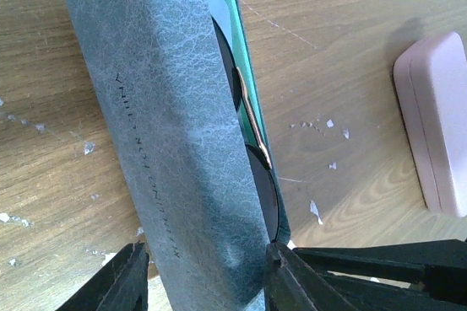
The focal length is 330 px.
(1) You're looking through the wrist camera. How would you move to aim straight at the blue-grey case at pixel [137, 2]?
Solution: Needs 0.7 inches left and 2.7 inches up to point at the blue-grey case at pixel [137, 2].
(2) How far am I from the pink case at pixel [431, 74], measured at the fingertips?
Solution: Around 10.1 inches, I'd say.
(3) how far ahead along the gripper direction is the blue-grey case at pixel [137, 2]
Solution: Around 0.6 inches to go.
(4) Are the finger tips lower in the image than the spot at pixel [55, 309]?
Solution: No.
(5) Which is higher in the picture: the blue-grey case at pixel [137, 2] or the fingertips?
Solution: In the picture, the blue-grey case at pixel [137, 2] appears higher than the fingertips.
